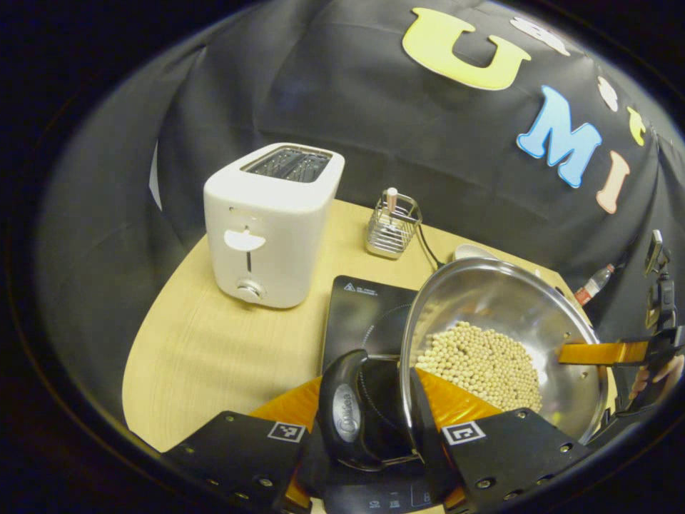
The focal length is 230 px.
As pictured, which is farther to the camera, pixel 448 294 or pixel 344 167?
pixel 344 167

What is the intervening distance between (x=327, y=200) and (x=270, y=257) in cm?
8.2

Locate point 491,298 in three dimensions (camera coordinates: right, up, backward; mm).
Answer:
(173, -55, -223)

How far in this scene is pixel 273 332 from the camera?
0.868ft

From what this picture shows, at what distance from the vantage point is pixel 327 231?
46.2cm

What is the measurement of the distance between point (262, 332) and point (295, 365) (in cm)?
6.2

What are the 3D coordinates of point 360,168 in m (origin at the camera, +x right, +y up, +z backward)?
(0.038, 0.248, -0.523)

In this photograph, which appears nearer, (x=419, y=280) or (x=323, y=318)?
(x=323, y=318)

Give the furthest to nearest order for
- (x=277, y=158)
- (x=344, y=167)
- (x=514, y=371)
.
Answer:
1. (x=344, y=167)
2. (x=277, y=158)
3. (x=514, y=371)

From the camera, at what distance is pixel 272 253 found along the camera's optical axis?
0.212m

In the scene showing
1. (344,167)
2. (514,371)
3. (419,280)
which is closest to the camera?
(514,371)

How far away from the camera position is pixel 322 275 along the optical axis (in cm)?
36.2

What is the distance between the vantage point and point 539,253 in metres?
0.660

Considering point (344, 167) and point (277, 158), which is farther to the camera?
point (344, 167)

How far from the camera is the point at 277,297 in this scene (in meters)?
0.263

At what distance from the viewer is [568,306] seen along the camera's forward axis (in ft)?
0.584

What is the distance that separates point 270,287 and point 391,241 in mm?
254

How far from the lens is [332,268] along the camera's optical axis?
381 mm

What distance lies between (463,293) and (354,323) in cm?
12.7

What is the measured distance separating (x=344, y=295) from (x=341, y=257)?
0.143m

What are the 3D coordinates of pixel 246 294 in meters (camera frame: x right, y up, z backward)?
(-0.116, -0.049, -0.253)

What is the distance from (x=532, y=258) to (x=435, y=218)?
50.8 centimetres

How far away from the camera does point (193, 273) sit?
11.82 inches
